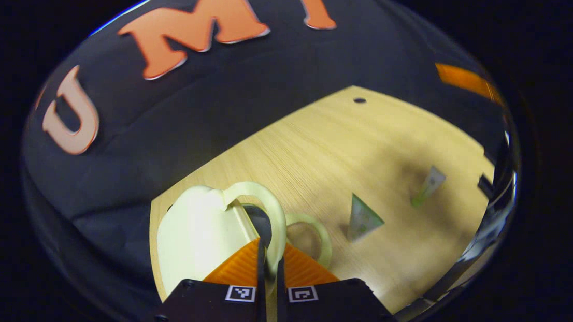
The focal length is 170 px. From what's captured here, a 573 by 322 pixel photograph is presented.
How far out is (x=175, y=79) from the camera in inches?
13.44

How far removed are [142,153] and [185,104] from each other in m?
0.24

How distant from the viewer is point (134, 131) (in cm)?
34.3

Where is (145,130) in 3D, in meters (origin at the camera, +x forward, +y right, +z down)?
(0.370, -0.432, -0.119)

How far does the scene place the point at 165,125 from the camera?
1.336 ft

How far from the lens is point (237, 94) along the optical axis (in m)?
0.49

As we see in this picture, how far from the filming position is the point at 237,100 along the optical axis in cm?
50.7

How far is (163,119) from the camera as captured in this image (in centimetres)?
39.1

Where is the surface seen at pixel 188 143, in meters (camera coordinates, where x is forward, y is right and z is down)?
(0.493, -0.333, -0.075)

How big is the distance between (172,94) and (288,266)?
1.724 feet

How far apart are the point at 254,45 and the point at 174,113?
0.35m

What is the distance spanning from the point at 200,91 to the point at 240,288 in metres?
0.53

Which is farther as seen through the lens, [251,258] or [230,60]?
[230,60]

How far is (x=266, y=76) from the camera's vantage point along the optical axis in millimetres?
505

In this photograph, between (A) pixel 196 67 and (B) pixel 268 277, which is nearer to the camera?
(B) pixel 268 277

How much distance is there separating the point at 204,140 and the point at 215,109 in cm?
13.0

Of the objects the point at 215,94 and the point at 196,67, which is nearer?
the point at 196,67

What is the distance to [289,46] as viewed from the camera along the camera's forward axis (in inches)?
17.68

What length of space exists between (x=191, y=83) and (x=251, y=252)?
503 millimetres

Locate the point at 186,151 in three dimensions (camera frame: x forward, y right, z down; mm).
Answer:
(506, -348, -44)

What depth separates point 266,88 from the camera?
1.769 feet
